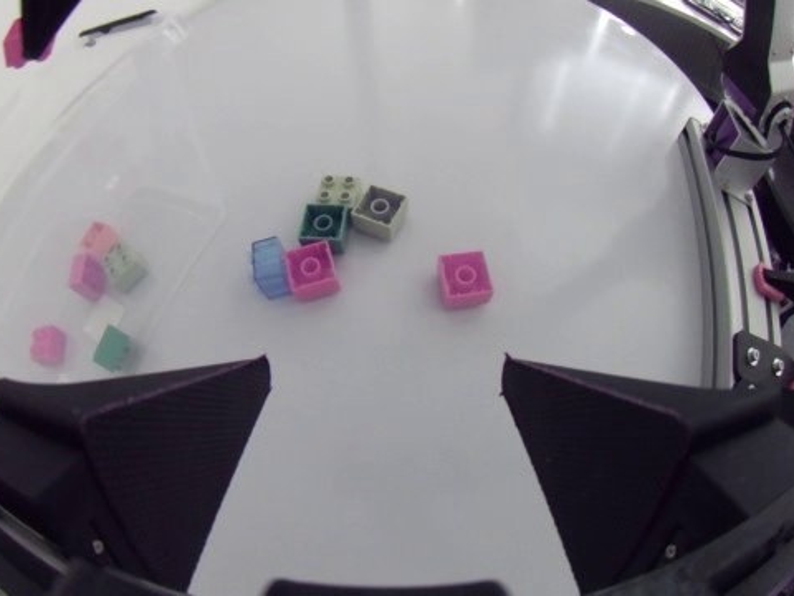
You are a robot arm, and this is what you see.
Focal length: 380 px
1. A horizontal scan of the image sees the green brick near (114, 345) before the pink square brick near (310, 264). At which edge, right or left, does the scan finish?
[A] left [B] right
[B] right
2. If a scanner read the photo column by column starting from the right, which would it reach first: the green brick near (114, 345) or the pink square brick near (310, 264)?
[A] the green brick [B] the pink square brick
[B] the pink square brick
